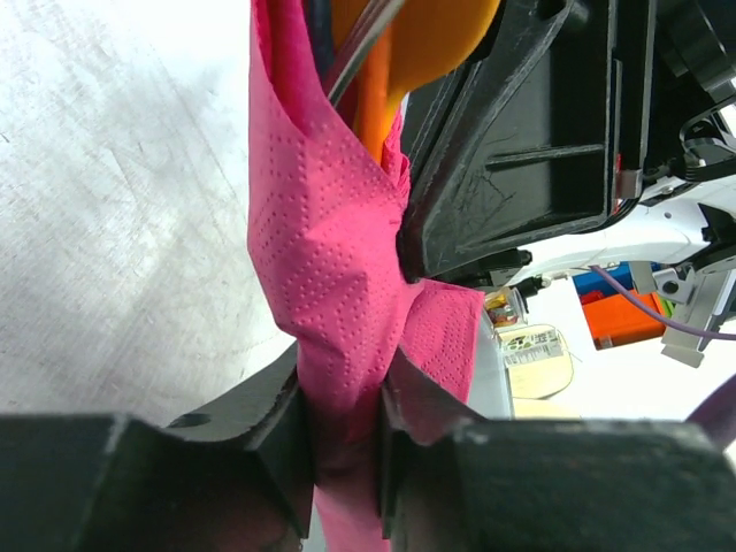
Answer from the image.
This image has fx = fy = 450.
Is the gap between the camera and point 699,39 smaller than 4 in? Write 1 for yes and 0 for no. 0
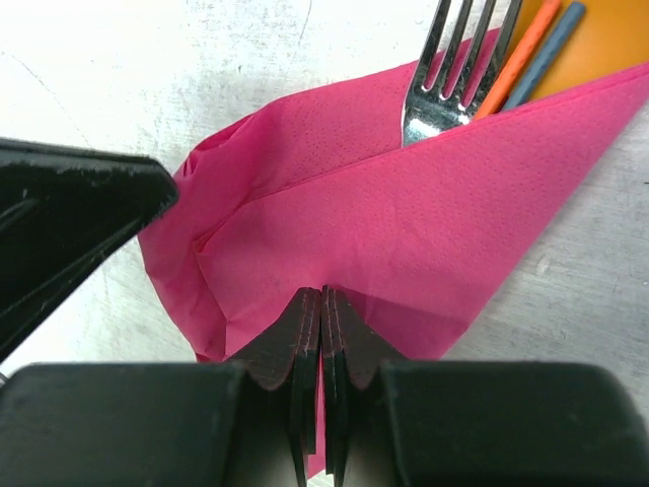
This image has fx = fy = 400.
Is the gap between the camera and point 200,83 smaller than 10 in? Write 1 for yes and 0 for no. 1
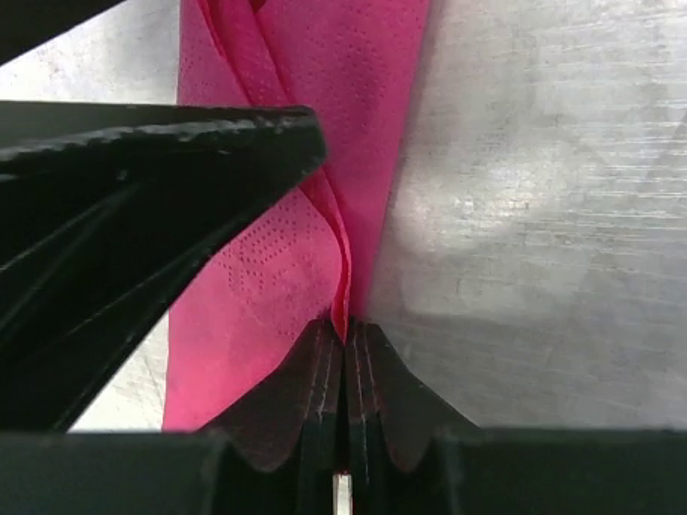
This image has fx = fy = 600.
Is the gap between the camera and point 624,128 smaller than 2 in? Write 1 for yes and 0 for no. 0
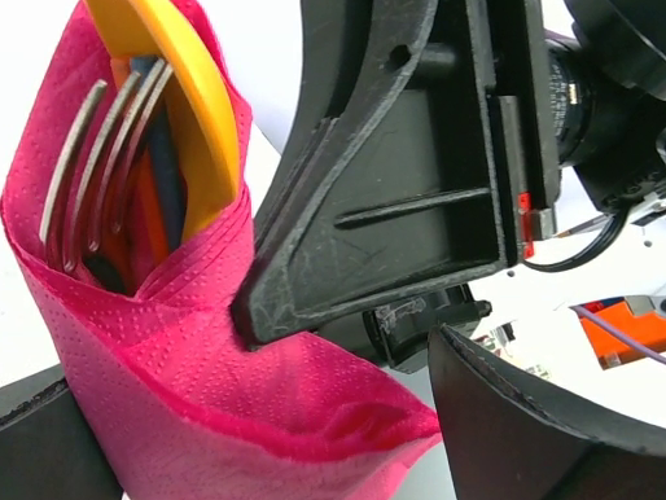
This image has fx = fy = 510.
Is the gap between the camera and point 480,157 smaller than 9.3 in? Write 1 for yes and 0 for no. 1
